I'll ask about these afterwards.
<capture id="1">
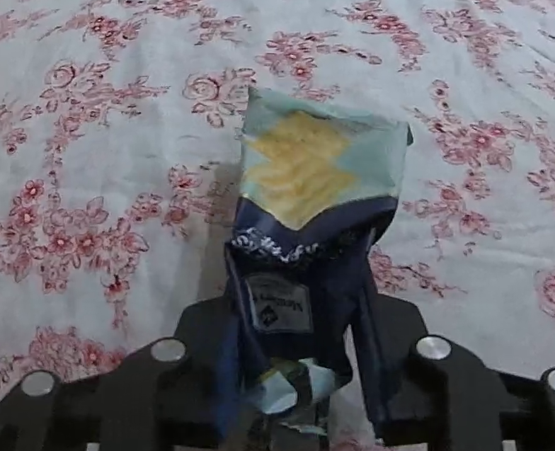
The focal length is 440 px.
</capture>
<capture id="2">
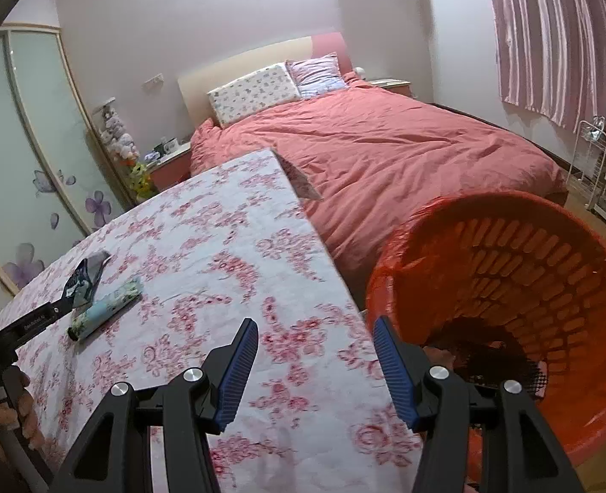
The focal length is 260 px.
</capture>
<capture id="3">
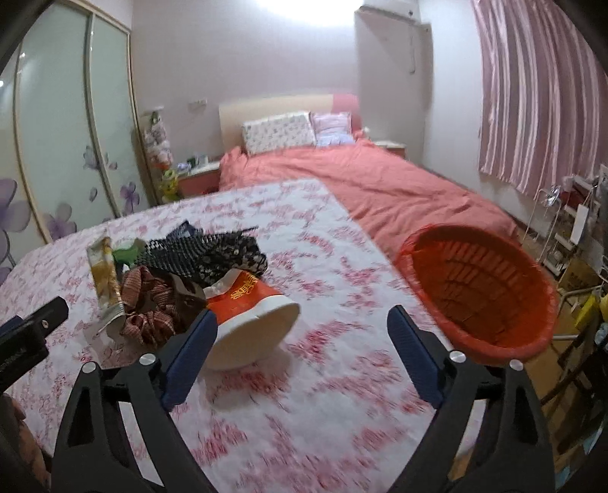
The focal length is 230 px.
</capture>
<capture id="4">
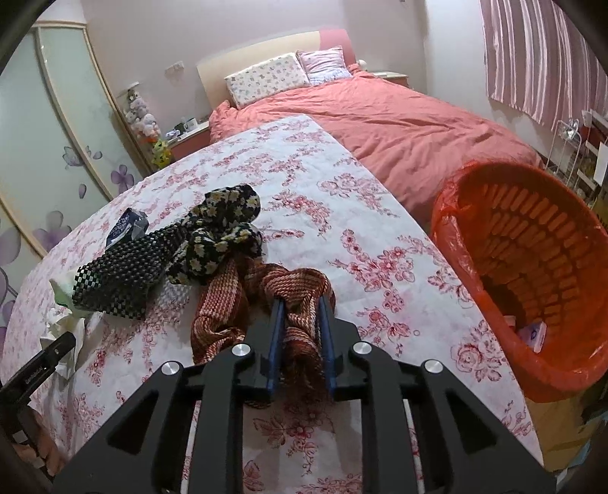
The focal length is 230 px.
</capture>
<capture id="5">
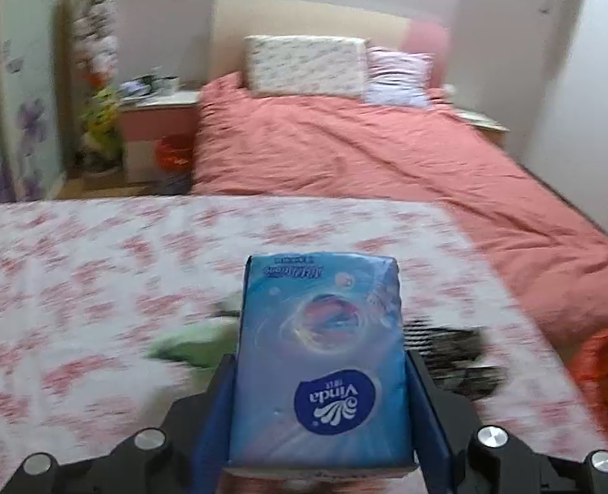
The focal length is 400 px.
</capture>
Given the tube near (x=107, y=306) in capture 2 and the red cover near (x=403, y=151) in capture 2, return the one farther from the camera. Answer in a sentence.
I'd go with the red cover.

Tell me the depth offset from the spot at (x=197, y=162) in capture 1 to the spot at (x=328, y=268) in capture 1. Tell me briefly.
Around -0.071 m, I think.

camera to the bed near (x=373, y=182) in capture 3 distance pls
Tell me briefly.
Depth: 1.296 m.

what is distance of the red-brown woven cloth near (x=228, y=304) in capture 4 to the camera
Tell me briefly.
Somewhere near 0.124 m.

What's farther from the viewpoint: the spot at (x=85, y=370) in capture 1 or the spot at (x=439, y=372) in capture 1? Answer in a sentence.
I'd go with the spot at (x=85, y=370) in capture 1.

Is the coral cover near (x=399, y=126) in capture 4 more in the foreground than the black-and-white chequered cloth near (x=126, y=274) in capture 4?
No.

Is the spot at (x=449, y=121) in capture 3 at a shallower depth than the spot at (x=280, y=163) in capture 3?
No.

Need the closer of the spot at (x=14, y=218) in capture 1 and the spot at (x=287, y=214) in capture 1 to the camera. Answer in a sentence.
The closer one is the spot at (x=287, y=214) in capture 1.

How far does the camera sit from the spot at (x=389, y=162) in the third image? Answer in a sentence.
The depth is 1.640 m.

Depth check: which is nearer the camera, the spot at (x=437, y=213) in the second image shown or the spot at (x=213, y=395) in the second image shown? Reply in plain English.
The spot at (x=213, y=395) in the second image shown, by the look of it.

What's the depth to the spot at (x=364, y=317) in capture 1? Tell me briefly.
Somewhere near 0.091 m.

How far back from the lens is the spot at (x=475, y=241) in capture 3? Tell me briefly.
Close to 0.359 m.

